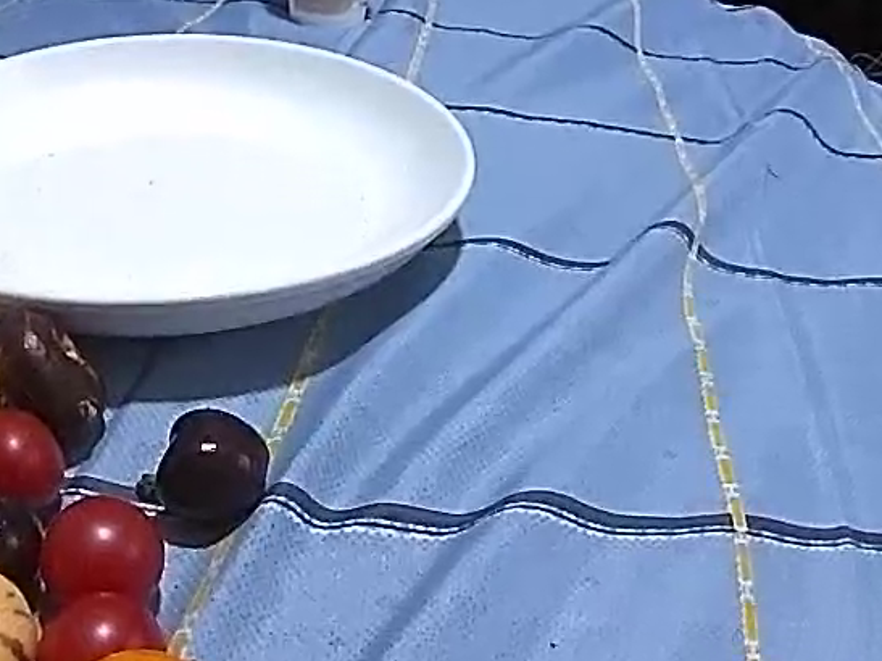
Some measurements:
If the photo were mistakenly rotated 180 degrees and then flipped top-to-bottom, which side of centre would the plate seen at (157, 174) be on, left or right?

right

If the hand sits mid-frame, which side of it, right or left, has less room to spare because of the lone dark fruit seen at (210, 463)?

left

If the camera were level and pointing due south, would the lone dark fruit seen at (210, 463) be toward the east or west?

east

